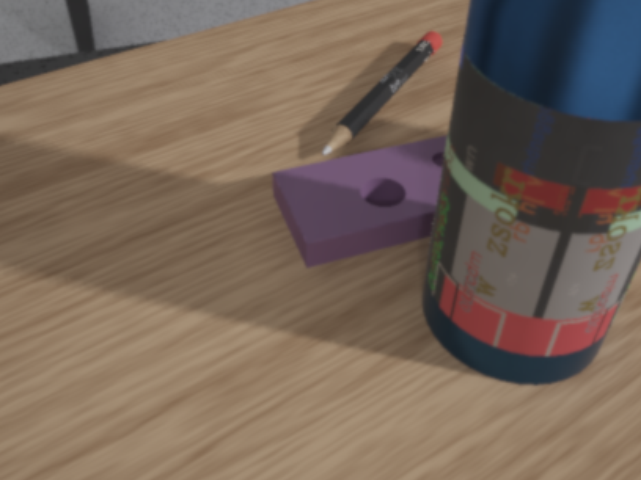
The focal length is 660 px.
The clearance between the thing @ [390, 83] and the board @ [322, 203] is 1.2 cm.
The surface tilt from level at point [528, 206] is 90 degrees.
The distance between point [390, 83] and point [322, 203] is 9.4 cm.
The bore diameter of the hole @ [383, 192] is 1.7 cm.
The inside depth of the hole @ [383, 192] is 1.1 cm.
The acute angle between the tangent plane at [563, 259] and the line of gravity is 0 degrees.
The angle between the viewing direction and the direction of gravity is 45 degrees.
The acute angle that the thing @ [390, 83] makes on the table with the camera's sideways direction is 60 degrees.
